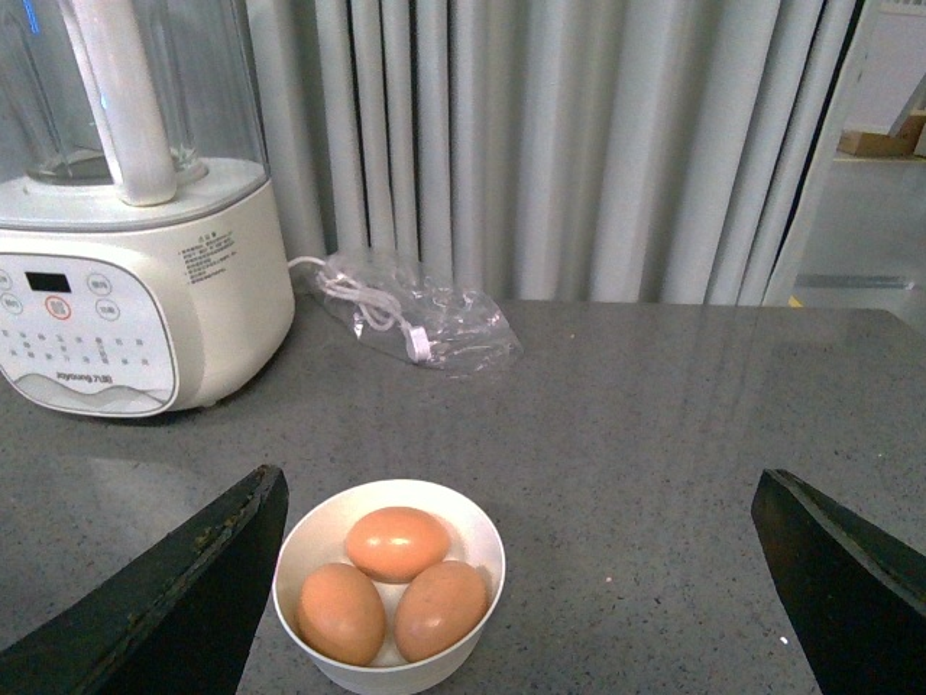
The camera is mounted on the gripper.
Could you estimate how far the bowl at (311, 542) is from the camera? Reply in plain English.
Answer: The z-distance from the camera to the bowl at (311, 542) is 12.5 in.
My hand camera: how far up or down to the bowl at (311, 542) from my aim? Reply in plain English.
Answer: Seen from the wrist camera, the bowl at (311, 542) sits off the gripper axis vertically, at 7.1 in down.
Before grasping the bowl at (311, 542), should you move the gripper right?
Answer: Nope
